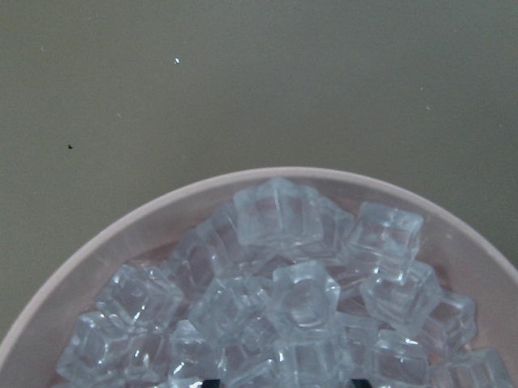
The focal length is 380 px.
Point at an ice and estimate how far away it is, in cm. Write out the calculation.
Location: (403, 305)
Edge pixels: (370, 314), (439, 287)
Size in the image = sqrt((439 - 370)^2 + (314 - 287)^2) = 74 px
Physical size ≈ 2.8 cm
Depth = focal length * physical size / size in the image = 380 * 2.8 / 74 = 14.4 cm
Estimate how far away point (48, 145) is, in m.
0.215
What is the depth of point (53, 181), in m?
0.213
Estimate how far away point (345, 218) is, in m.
0.137
